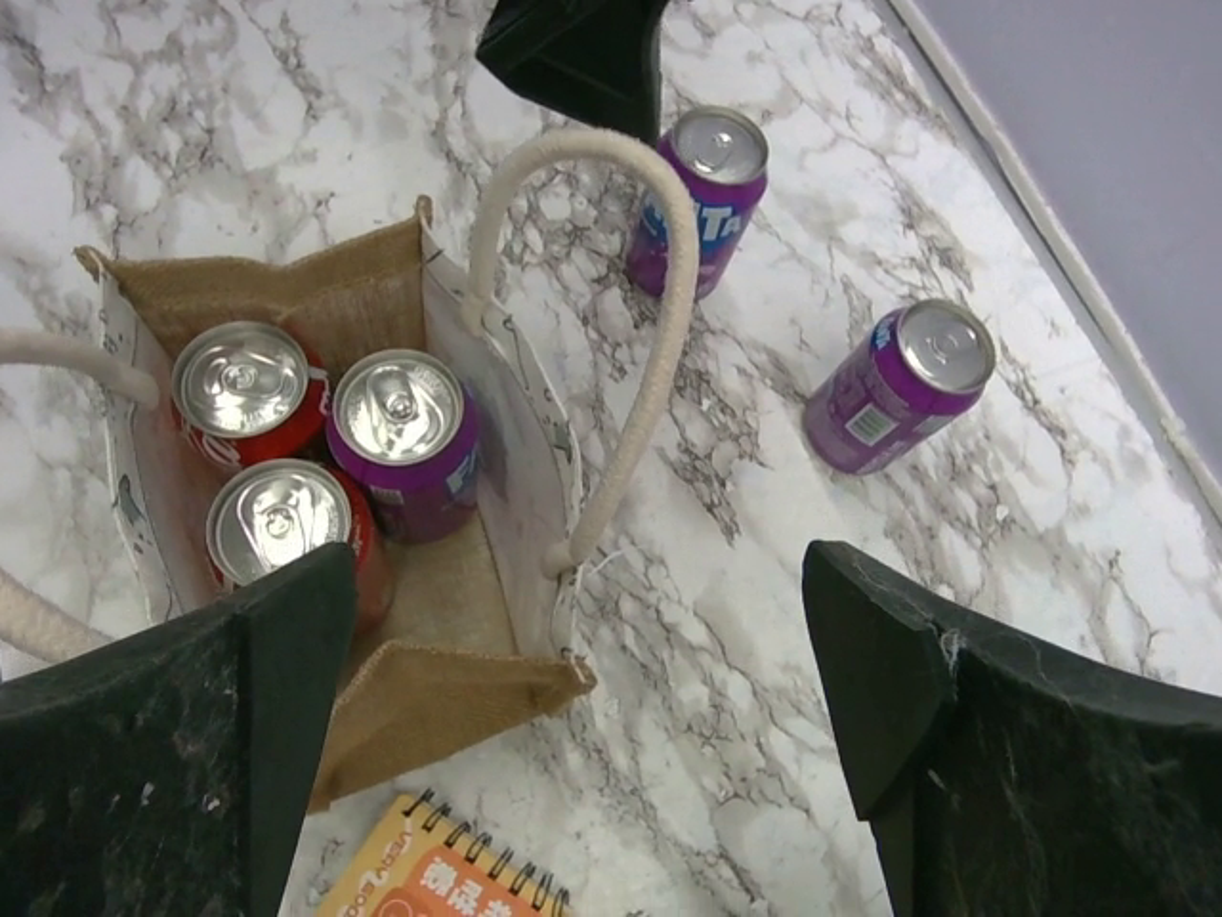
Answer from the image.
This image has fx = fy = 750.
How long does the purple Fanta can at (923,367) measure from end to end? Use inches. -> 4.7
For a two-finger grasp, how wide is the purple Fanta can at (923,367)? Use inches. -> 2.4
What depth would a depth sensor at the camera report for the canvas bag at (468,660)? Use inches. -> 10.3
